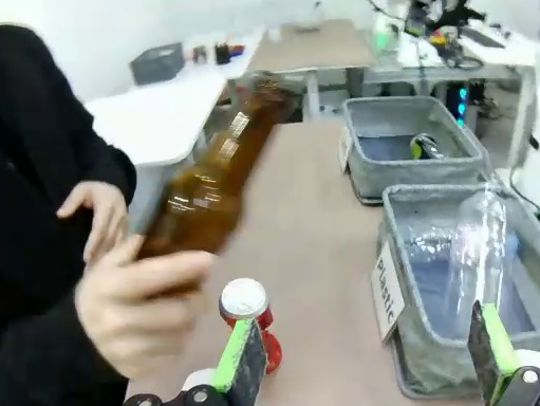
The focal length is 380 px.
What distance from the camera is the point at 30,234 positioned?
41.9 centimetres

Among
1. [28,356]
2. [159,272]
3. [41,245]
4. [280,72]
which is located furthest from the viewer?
[280,72]

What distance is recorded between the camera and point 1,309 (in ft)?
1.220

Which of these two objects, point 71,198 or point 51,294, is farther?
point 71,198

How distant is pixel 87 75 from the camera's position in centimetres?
180.4

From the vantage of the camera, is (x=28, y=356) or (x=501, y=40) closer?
(x=28, y=356)

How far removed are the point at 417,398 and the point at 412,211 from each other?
282 millimetres

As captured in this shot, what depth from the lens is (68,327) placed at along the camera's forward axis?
258mm

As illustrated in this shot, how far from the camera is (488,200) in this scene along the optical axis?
0.439 meters

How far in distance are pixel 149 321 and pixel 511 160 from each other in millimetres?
2319

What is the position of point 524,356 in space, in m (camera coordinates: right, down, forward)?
(0.074, 0.045, 0.088)

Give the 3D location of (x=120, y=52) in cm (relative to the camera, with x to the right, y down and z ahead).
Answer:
(-92.0, -92.3, 211.1)

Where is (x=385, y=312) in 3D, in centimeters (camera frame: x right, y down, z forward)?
(14.1, 13.4, 44.2)

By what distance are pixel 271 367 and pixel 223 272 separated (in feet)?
0.617

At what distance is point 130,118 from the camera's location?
1.193 metres

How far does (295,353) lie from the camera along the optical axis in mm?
447

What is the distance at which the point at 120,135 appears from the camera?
3.568 feet

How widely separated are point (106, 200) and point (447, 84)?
214.5 centimetres

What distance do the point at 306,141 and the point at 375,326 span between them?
50.8 cm

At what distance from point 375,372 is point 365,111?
59.5cm

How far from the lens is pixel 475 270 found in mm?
433

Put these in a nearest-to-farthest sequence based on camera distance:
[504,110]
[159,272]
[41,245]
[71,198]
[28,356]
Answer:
[159,272], [28,356], [41,245], [71,198], [504,110]

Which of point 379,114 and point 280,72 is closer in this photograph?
point 379,114
